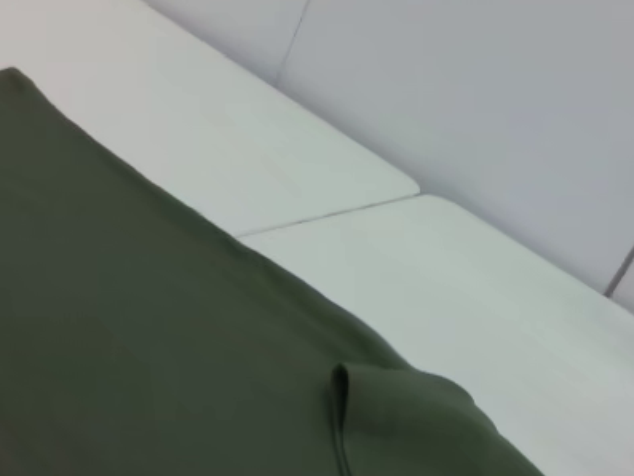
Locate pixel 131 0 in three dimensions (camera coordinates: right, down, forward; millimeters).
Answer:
(-190, -242, 1011)

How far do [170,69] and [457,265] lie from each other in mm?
320

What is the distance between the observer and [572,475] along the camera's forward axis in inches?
21.32

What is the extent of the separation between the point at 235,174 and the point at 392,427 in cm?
29.6

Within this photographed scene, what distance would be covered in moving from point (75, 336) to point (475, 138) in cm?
48.9

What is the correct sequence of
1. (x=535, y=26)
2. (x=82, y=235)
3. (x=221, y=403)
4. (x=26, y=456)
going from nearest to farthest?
(x=26, y=456)
(x=221, y=403)
(x=82, y=235)
(x=535, y=26)

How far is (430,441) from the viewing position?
1.600ft

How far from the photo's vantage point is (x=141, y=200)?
24.43 inches

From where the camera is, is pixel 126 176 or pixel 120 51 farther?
pixel 120 51

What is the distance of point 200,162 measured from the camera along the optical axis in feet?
2.366

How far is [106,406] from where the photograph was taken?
42.8 centimetres

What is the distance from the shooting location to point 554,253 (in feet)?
2.755

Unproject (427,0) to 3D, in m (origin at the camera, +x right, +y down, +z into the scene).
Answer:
(0.095, -0.206, 0.864)

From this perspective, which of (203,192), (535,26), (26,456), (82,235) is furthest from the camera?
(535,26)

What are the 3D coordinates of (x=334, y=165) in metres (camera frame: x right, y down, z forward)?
(0.015, -0.062, 0.834)

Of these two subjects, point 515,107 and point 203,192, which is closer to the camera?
point 203,192

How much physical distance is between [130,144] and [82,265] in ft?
0.621

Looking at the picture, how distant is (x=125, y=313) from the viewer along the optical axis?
500 mm

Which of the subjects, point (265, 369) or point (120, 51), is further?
point (120, 51)

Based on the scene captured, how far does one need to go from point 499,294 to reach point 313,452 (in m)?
0.311

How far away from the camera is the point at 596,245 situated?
0.820m

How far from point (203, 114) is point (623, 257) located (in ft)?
1.201

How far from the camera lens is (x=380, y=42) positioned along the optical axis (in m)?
0.892
